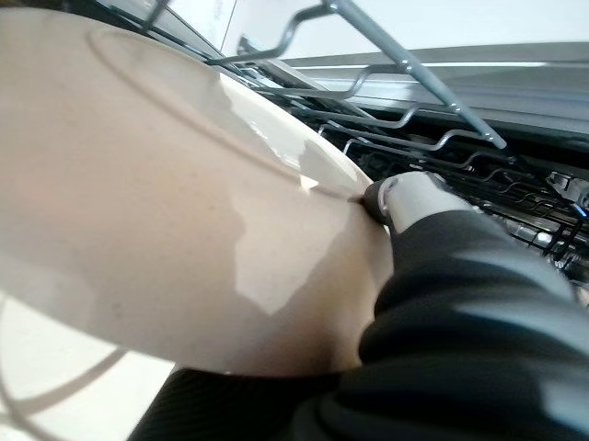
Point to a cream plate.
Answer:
(165, 202)

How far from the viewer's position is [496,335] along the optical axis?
4.4 cm

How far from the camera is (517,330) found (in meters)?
0.043

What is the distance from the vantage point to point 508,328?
4.3 cm
